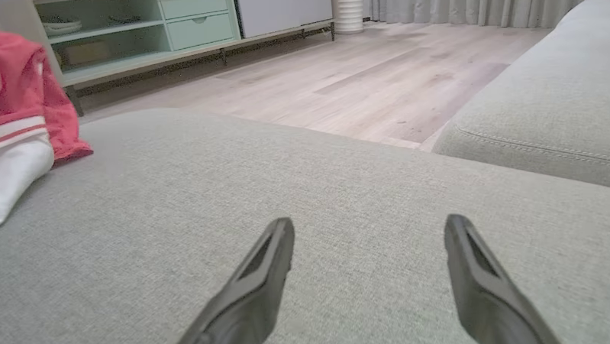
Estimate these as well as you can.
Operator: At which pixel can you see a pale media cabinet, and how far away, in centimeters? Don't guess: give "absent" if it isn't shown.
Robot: (179,22), 209.5 centimeters
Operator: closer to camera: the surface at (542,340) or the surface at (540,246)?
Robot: the surface at (542,340)
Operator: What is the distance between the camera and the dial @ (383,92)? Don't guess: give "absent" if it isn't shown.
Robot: absent
